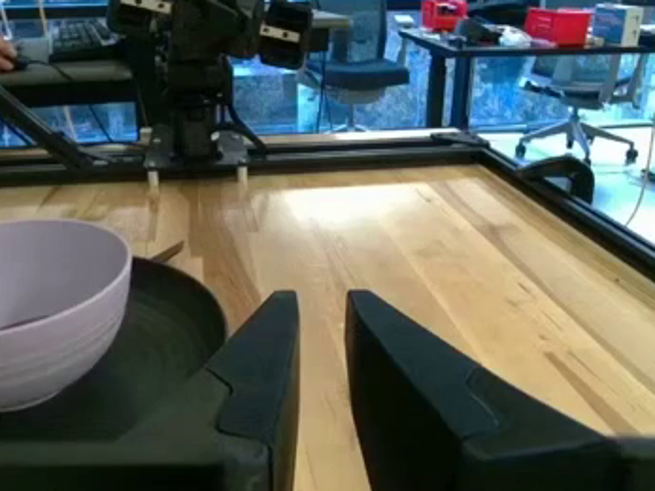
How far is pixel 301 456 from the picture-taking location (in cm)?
33.0

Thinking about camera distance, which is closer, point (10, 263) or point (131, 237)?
point (10, 263)

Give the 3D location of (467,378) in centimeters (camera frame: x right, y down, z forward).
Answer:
(1.6, 1.5, 7.4)

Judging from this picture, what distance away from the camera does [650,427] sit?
368 mm

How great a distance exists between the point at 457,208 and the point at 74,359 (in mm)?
457

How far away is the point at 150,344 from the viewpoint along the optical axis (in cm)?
39.7

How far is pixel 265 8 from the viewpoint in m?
0.549

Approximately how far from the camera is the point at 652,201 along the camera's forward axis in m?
3.302

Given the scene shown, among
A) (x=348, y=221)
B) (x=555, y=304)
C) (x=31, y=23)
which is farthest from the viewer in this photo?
(x=31, y=23)

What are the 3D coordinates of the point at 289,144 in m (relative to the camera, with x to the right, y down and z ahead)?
(-0.054, -0.141, 0.843)

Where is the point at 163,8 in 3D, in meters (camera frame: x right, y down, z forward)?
(-0.149, -0.214, 0.529)

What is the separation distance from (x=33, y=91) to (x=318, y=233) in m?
0.743

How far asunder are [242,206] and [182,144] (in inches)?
5.52

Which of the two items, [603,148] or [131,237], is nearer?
[131,237]

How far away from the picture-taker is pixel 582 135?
3806 mm

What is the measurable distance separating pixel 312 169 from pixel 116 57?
2.093 ft

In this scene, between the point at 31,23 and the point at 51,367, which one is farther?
the point at 31,23

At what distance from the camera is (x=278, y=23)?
1.945 ft

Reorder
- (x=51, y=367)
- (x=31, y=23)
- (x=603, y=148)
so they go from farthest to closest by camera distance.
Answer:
(x=603, y=148)
(x=31, y=23)
(x=51, y=367)

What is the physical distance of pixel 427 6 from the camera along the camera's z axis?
2950 mm

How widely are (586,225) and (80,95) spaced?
88.5cm

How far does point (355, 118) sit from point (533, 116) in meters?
1.177

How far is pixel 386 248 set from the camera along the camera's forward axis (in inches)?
22.47
